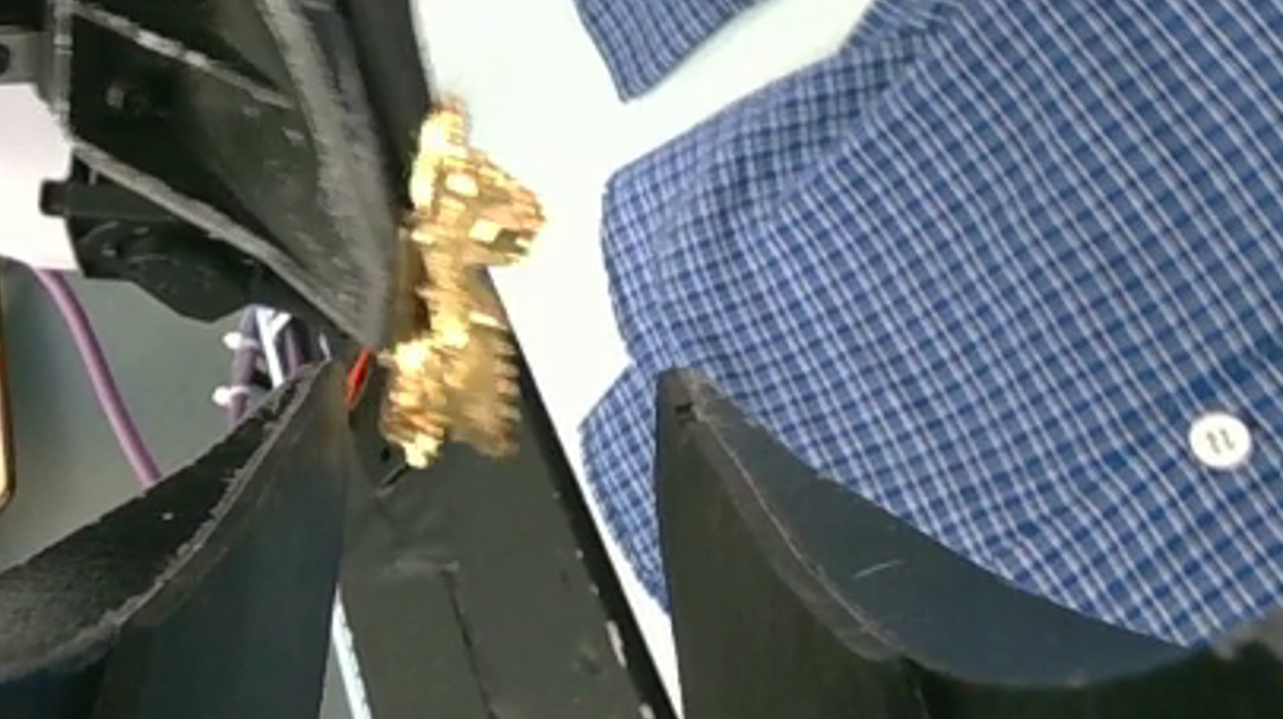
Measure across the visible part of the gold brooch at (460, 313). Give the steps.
Actual size ≈ 3.6 cm
Edges: (444, 442), (481, 152)
Size in the image = √((481 - 444)² + (442 - 152)²) = 292 px
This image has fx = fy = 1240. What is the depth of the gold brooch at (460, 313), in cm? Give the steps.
Depth = focal length × actual size / size in the image = 1240 × 3.6 / 292 = 15.3 cm
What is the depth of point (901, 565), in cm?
8.6
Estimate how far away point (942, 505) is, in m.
0.333
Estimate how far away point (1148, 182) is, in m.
0.318
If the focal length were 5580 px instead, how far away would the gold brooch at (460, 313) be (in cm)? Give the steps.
Depth = focal length × actual size / size in the image = 5580 × 3.6 / 292 = 68.8 cm
